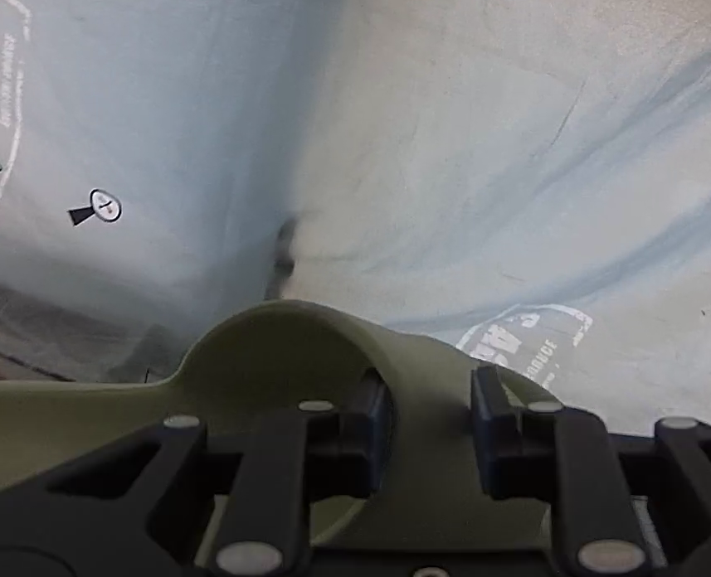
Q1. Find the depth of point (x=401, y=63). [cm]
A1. Approximately 33.9 centimetres.

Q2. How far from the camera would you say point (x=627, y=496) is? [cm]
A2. Approximately 7.2 centimetres.

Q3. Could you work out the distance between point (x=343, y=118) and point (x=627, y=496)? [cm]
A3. Approximately 31.8 centimetres.

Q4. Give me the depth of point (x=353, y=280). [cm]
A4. Approximately 42.3 centimetres.

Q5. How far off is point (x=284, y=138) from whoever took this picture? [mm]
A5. Approximately 370 millimetres.

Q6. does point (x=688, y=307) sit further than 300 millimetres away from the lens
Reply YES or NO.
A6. YES.

